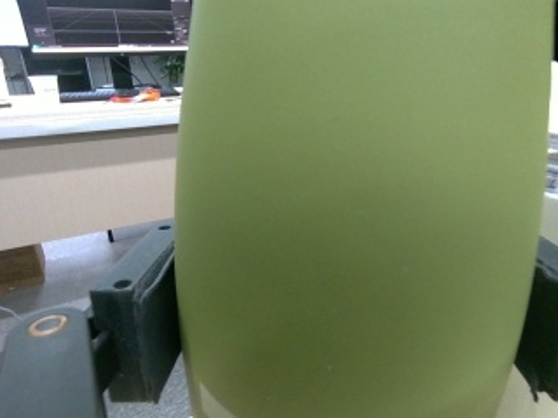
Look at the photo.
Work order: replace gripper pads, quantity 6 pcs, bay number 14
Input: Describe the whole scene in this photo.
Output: A smooth green object fills most of the view, with dark gripper jaws on either side of it. Behind it is an office-like room with a desk, a monitor, a keyboard and a grey floor.
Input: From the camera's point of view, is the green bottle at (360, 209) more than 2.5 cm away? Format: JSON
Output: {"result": true}
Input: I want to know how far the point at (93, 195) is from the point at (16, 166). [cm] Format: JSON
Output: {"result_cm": 22}
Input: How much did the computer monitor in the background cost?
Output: The photo can't show what the monitor cost, so I can't tell.
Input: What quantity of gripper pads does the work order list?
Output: 6 pcs
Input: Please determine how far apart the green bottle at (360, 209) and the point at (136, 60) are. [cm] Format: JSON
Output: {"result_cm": 181}
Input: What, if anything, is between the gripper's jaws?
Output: A large, smooth green object with curved sides is between the jaws.
